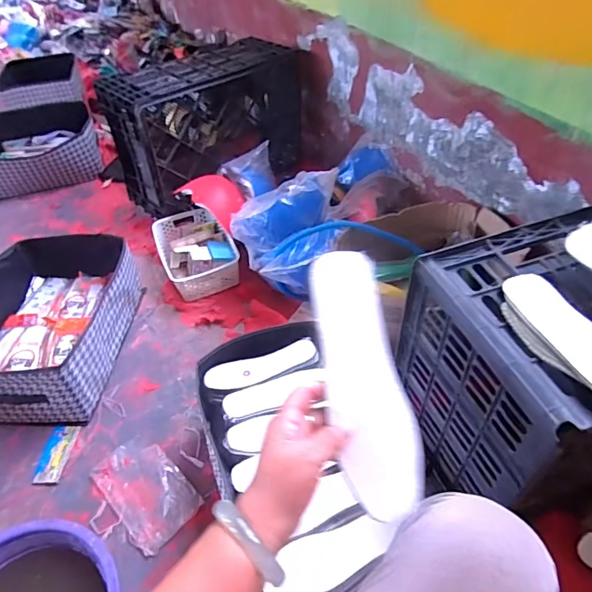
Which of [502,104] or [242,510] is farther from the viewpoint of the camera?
[502,104]

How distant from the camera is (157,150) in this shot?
127.0 centimetres

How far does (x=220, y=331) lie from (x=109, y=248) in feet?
1.23

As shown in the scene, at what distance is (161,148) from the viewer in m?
1.28

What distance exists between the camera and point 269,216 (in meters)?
1.05

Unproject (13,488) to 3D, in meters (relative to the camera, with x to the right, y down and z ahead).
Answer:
(-0.553, 0.378, 0.885)

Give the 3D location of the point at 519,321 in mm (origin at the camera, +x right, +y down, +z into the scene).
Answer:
(258, 29, 522)

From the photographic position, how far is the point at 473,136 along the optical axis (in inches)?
39.38

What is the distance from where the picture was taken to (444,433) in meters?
0.69

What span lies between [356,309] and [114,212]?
1.37 m

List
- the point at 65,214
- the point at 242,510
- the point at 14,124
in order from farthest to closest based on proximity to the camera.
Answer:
the point at 14,124, the point at 65,214, the point at 242,510

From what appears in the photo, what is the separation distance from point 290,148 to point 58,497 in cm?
132.0

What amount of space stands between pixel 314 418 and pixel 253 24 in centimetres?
189.9

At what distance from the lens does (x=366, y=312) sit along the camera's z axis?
16.05 inches

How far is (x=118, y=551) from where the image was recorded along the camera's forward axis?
2.633ft

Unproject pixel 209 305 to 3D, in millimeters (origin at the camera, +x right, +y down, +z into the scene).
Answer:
(-232, 26, 1206)

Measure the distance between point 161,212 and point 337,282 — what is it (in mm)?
1118

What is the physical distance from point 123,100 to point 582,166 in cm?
108.9

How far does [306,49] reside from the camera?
1559mm

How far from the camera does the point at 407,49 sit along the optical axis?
1088 millimetres

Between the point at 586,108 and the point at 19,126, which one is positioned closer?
the point at 586,108

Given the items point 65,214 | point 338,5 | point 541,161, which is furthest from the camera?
point 65,214
